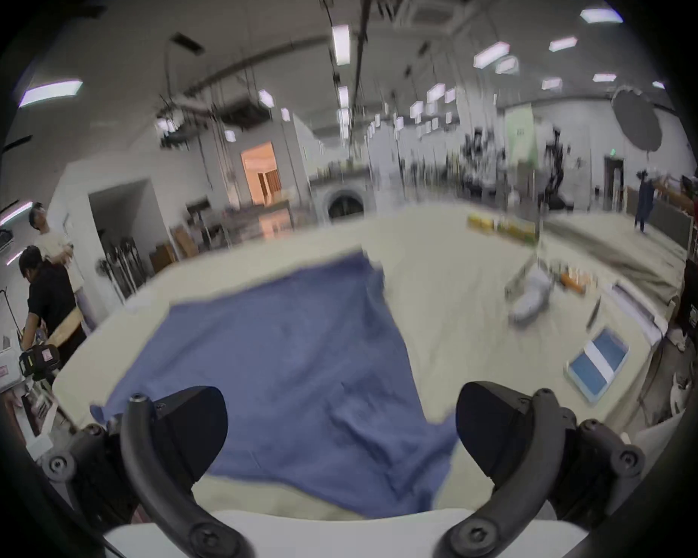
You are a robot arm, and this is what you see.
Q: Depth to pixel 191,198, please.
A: approx. 4877 mm
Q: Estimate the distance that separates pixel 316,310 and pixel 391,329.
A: approx. 166 mm
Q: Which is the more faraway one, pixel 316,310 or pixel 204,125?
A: pixel 204,125
